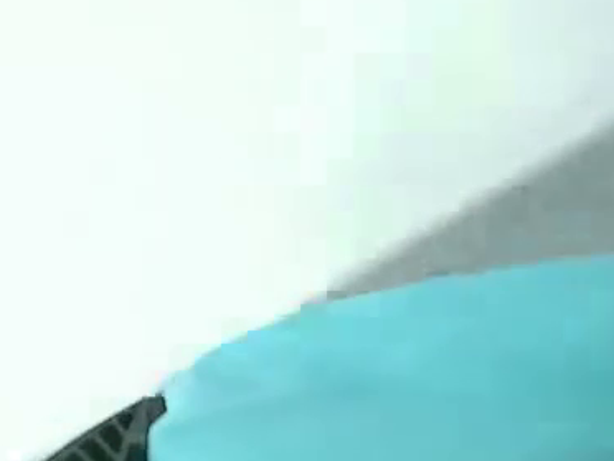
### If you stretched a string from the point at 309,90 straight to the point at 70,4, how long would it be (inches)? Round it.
roughly 6 inches

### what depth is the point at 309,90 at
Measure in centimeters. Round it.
roughly 50 centimeters

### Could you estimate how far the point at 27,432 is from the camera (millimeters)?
roughly 582 millimeters

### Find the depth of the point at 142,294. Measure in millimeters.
roughly 548 millimeters

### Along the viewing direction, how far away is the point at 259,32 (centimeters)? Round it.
roughly 47 centimeters

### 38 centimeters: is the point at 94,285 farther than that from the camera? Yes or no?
yes

